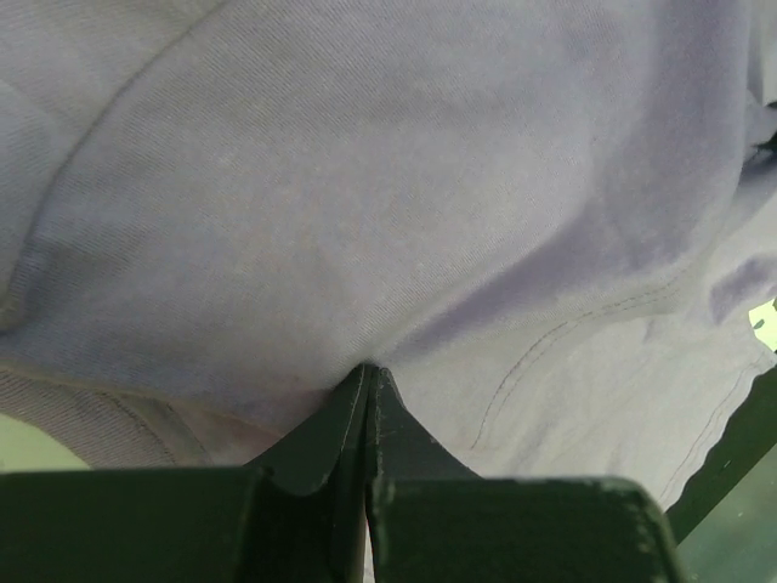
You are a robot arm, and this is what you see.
Along the gripper's pointing direction, the cloth at (x=492, y=199) lies ahead of the fingertips by 2.6 cm.
Centering the tool tip on the cloth at (x=492, y=199) calls for a sideways translation of 3.5 cm right.
